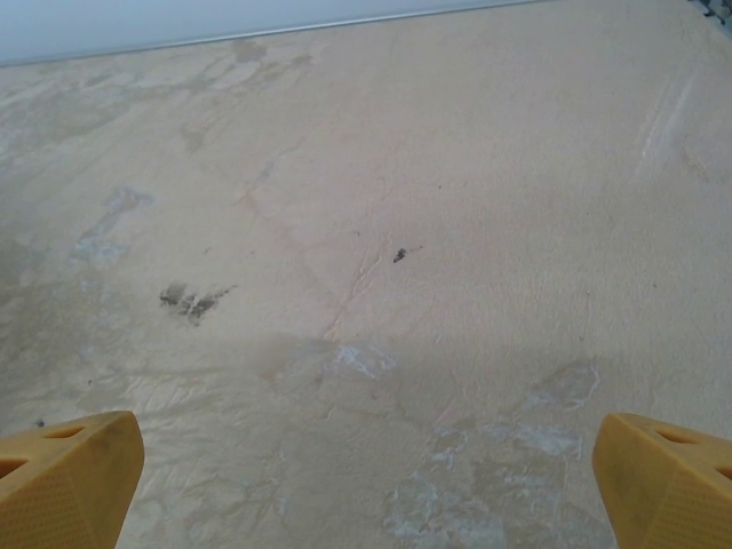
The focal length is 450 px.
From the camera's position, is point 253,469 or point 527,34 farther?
point 527,34

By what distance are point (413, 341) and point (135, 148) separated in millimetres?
228

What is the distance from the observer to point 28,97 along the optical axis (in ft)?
1.16

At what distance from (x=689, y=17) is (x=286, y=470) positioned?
0.39 metres

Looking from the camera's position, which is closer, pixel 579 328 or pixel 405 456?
pixel 405 456

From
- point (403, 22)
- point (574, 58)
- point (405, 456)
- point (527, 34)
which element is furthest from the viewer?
point (403, 22)

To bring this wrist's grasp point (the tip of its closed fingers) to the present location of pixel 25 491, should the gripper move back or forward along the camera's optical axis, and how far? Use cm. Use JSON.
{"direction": "back", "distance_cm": 2.9}

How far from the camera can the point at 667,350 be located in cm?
16.6

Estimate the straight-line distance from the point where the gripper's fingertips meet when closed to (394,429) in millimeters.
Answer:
70

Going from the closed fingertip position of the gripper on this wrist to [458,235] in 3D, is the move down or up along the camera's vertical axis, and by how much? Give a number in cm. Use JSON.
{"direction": "up", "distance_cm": 5.1}

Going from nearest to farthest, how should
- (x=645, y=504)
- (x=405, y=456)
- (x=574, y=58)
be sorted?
(x=645, y=504) → (x=405, y=456) → (x=574, y=58)

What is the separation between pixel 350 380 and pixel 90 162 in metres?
0.23

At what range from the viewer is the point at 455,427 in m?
0.16

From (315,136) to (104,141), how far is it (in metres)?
0.15

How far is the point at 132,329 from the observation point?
0.20m

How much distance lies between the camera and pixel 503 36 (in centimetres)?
32.5

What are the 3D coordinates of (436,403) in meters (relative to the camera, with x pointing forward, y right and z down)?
(0.163, 0.027, 0.048)

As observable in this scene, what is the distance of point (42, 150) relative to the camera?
0.995ft

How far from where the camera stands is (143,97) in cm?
33.2

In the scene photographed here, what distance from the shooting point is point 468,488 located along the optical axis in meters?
0.14

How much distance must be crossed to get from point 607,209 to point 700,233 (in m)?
0.04

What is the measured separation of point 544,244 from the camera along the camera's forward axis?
20.3 centimetres

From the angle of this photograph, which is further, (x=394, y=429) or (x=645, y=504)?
(x=394, y=429)

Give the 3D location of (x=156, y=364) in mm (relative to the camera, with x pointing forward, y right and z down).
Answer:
(188, -87, 39)

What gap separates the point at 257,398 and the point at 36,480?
0.353ft

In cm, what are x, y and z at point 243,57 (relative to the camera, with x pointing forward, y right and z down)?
(35.3, -9.5, -16.9)

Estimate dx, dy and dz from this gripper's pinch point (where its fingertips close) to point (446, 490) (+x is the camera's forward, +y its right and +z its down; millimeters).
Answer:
(51, 26, 37)
